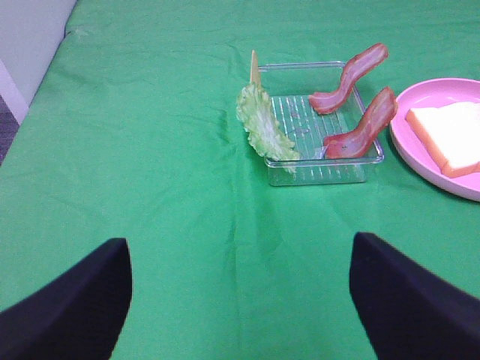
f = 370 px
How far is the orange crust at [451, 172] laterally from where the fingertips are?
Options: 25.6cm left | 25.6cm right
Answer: 25.6cm right
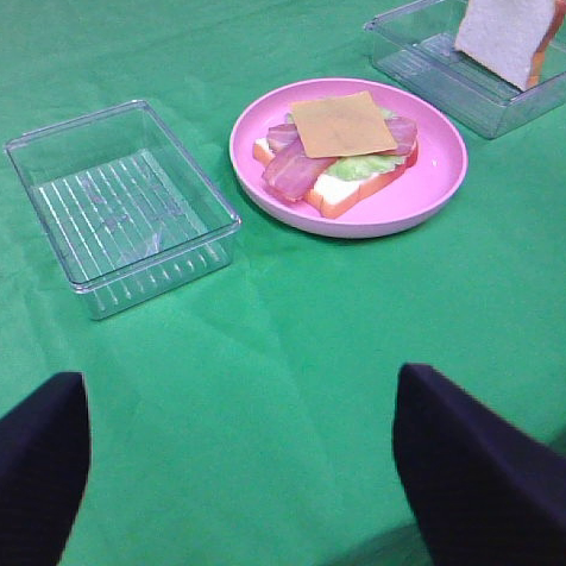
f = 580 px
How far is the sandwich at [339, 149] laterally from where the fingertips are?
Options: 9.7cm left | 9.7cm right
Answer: 9.7cm right
